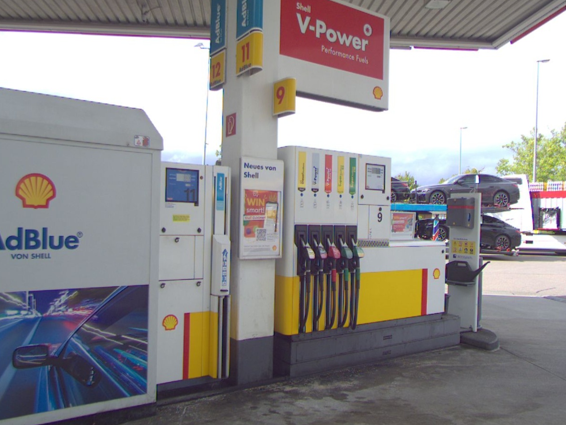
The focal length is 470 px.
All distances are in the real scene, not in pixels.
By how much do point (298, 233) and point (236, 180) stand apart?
0.78m

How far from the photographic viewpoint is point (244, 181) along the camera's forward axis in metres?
4.17

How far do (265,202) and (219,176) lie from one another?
0.51 m

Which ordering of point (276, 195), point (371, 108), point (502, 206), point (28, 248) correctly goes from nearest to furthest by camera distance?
point (28, 248) → point (276, 195) → point (371, 108) → point (502, 206)

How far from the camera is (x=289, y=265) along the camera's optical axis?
4445 millimetres

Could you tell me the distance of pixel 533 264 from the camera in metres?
18.5

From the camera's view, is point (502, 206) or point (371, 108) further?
point (502, 206)

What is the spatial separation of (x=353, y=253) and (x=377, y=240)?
528mm

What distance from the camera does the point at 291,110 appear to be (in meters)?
4.15

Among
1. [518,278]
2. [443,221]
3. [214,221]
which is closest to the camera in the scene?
[214,221]

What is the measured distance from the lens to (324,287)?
469cm

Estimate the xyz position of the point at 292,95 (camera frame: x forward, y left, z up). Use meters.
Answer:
(4.33, -0.08, 1.03)

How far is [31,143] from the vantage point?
120 inches

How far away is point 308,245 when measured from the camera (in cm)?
454

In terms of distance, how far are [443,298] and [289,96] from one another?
3.68 meters

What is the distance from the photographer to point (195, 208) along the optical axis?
12.9 feet

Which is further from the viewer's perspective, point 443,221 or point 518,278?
point 518,278

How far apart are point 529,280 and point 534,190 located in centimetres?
1342

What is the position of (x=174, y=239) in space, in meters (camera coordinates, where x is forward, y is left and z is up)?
(3.79, 0.88, -0.21)

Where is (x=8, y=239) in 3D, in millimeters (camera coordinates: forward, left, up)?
(2993, 1784, -167)

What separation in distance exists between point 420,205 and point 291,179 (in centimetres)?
1732

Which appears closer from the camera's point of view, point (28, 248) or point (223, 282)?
point (28, 248)

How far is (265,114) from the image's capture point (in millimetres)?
4365
